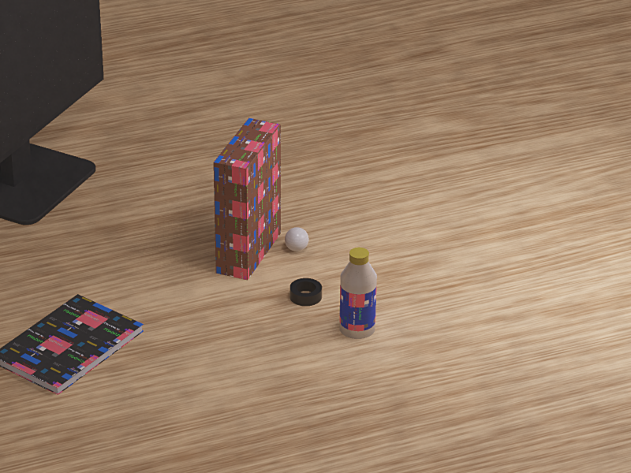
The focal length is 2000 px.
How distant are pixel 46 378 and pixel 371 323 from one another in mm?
511

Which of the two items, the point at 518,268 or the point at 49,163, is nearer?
the point at 518,268

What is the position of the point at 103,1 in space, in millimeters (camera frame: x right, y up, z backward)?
(-431, 479, -4067)

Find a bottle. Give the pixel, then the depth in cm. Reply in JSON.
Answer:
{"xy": [358, 296], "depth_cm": 307.6}

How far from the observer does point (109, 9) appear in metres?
4.039

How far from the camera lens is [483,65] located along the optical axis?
3859 mm

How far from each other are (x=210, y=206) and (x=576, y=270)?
636 millimetres

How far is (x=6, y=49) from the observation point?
130.10 inches

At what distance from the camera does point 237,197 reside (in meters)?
3.167

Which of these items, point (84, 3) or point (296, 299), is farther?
point (84, 3)

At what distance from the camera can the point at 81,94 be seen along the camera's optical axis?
356.7cm

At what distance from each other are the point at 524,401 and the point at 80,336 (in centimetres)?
69.1

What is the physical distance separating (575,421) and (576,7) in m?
1.338

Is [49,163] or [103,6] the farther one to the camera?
[103,6]

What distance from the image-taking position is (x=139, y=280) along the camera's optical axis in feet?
10.658

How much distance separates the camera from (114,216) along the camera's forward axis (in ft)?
11.171

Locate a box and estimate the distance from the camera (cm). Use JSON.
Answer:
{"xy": [247, 198], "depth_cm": 316.4}

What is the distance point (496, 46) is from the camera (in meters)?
3.920

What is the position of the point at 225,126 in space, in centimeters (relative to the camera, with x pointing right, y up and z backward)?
(-16.5, 20.1, -365.7)
